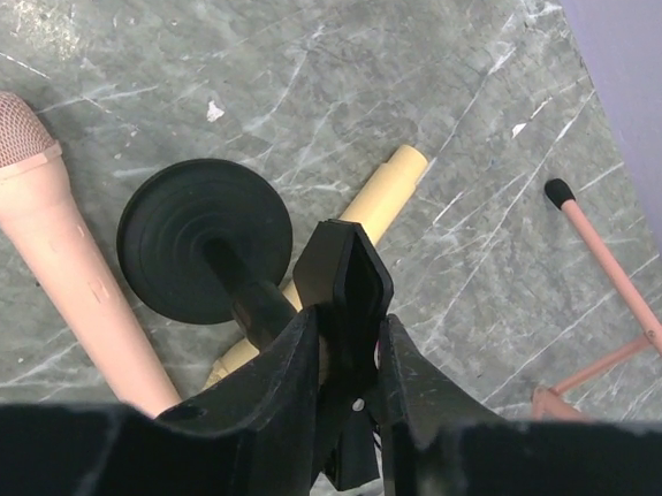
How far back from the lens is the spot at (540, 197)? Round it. Around 18 inches.
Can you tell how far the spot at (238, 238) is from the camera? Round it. Around 13 inches.
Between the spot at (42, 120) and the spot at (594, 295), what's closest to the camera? The spot at (42, 120).
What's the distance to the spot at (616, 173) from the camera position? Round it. Around 19 inches.
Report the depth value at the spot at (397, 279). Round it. Around 16 inches.
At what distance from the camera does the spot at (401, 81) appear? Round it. Around 14 inches.
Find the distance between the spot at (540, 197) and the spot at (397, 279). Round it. Around 6 inches.
